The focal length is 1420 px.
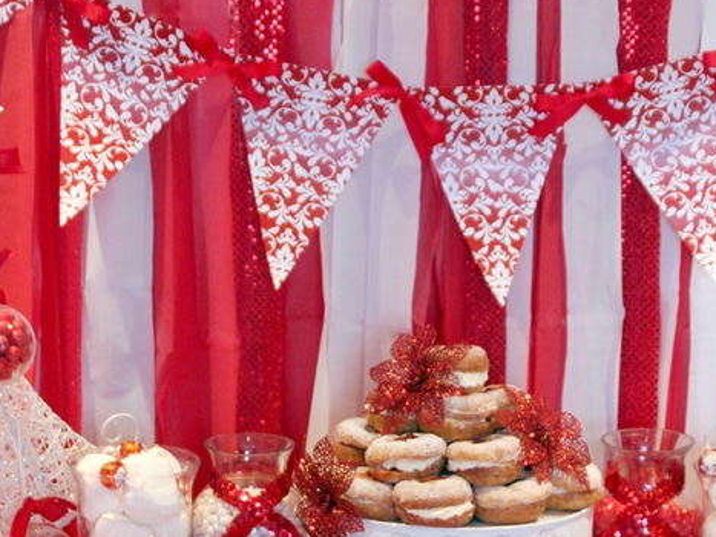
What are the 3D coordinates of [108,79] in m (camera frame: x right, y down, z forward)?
(-0.38, -0.28, 2.19)

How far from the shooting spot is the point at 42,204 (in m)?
2.24

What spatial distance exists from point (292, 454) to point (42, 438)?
0.39 metres

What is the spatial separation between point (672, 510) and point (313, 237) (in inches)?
27.6

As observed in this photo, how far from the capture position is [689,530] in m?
2.01

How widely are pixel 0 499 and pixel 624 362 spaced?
38.3 inches

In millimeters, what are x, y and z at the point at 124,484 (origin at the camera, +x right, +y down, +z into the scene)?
(-321, 297, 1970)

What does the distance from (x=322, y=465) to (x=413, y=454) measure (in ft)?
0.43

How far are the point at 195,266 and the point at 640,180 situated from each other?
0.71 meters

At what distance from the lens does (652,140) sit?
217cm

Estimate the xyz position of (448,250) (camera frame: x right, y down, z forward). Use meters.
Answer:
(0.14, -0.03, 2.23)

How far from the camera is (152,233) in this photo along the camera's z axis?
2.27 meters

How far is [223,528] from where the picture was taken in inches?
79.6

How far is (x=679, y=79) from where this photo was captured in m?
2.15

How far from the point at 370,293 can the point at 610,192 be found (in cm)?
41

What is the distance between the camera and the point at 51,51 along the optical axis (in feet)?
7.24

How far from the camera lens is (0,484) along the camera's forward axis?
205 cm

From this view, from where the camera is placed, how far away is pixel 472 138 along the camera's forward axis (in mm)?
2188
